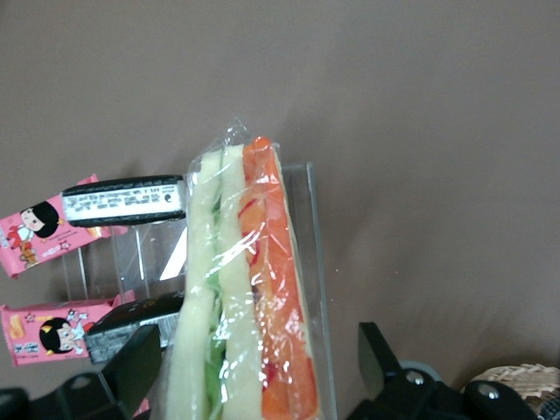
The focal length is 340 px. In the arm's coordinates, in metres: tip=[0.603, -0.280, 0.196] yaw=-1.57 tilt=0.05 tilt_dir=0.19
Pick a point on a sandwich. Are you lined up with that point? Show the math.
Sandwich: at (254, 290)
Going straight down, the gripper lands at: (262, 326)
Gap right in the picture ≈ -0.002 m
Gap up in the picture ≈ 0.022 m
Picture right, in the arm's axes = (cos(yaw), sin(yaw)) = (cos(-1.57), sin(-1.57)) = (0.001, -1.000)
Picture up, in the arm's axes = (-sin(yaw), cos(yaw)) = (1.000, 0.001)
Move = gap right × picture right + gap up × picture up = -0.002 × (0.001, -1.000) + 0.022 × (1.000, 0.001) = (0.022, 0.002) m
Goal = tip + move = (0.603, -0.280) + (0.022, 0.002) = (0.625, -0.278) m
Length of the move = √(0.022² + 0.002²) = 0.022 m
Lined up (within 0.02 m)? 0.022 ≥ 0.02, so no
